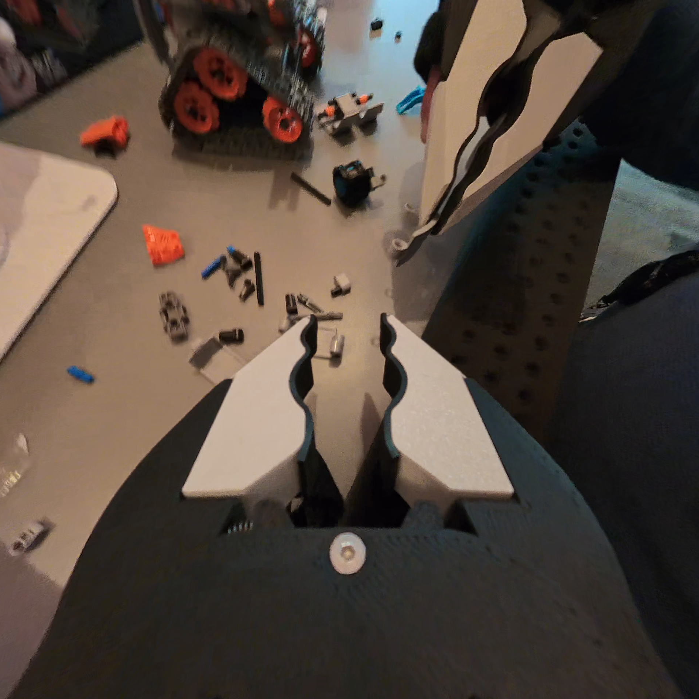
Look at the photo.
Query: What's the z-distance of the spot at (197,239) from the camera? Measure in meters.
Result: Around 0.244 meters
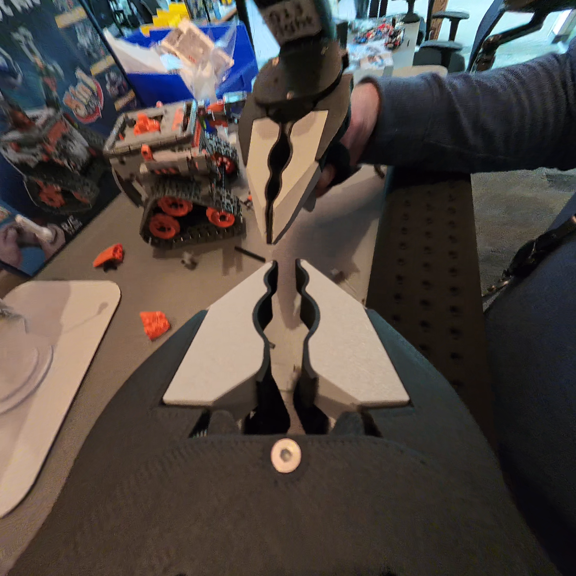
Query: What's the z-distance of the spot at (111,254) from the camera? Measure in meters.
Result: Around 0.313 meters
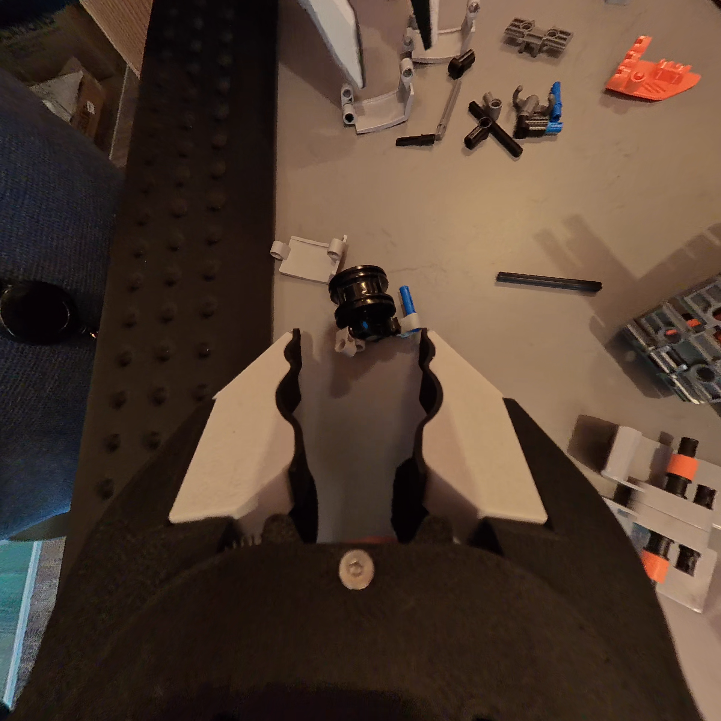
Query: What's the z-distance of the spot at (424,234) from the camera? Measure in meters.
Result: Around 0.172 meters
